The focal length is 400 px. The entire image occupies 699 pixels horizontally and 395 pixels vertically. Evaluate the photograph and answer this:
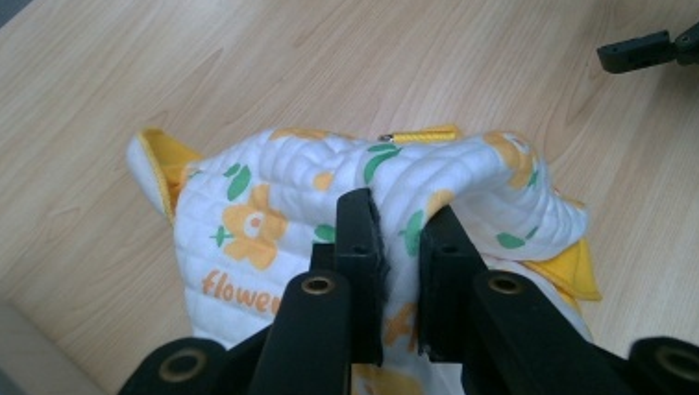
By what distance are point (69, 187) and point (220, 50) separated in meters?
0.161

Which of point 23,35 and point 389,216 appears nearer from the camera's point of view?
point 389,216

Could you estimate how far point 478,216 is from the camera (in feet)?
0.418

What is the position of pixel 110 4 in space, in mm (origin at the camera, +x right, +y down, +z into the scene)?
(-218, -176, 360)

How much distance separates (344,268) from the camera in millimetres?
78

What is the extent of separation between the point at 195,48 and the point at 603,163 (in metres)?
0.338

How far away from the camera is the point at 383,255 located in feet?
0.300

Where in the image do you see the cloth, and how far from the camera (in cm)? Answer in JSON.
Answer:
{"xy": [289, 200], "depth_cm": 14.8}

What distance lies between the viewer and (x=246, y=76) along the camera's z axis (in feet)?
1.077

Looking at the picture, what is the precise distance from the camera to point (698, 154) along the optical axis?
0.964ft

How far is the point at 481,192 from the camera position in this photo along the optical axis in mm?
115

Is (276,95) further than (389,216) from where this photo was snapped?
Yes

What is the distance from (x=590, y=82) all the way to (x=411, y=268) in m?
0.307

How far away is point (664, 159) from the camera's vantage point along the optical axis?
0.293m

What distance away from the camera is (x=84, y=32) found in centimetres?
35.1

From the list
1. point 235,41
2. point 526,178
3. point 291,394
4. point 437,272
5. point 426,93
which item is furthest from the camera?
point 235,41

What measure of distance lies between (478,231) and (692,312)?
226 millimetres

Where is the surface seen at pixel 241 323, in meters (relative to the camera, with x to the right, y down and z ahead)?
(-0.037, 0.043, 0.135)
